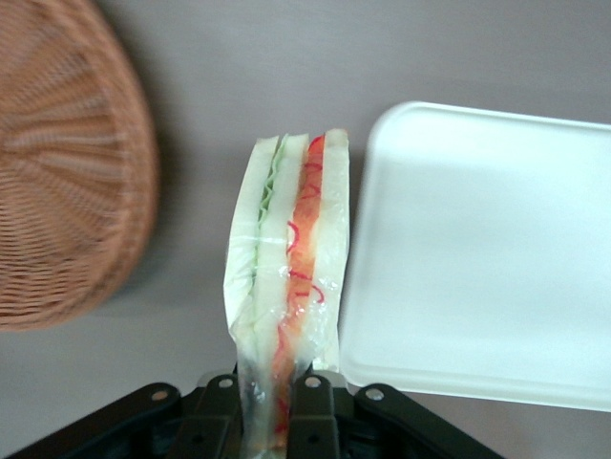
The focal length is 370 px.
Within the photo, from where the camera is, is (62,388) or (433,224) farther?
(62,388)

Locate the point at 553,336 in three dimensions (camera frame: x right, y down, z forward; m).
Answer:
(0.229, 0.095, 0.344)

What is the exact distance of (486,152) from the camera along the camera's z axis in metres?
0.287

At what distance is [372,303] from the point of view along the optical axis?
13.31 inches

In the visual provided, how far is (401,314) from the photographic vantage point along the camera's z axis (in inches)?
13.42

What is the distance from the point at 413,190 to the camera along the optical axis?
0.300m

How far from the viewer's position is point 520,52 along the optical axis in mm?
263

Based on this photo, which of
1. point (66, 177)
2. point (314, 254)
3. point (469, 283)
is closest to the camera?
point (314, 254)

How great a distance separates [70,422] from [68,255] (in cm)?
21.5

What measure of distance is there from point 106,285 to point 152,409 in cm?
20.7

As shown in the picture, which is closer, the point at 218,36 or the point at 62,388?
the point at 218,36

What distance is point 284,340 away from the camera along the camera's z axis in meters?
0.122

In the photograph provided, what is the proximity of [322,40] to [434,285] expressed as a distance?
22.1cm

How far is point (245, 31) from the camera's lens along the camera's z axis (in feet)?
0.865

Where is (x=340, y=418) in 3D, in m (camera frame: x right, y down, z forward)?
(0.009, 0.053, 0.106)

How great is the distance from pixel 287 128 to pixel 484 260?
20.1 centimetres

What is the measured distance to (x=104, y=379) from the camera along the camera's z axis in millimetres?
382

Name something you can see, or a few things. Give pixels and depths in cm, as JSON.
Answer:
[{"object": "cream tray", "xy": [487, 248], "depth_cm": 31.5}, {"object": "reddish-brown wicker basket", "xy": [68, 163], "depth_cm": 29.0}, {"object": "sandwich", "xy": [288, 264], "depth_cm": 13.2}]
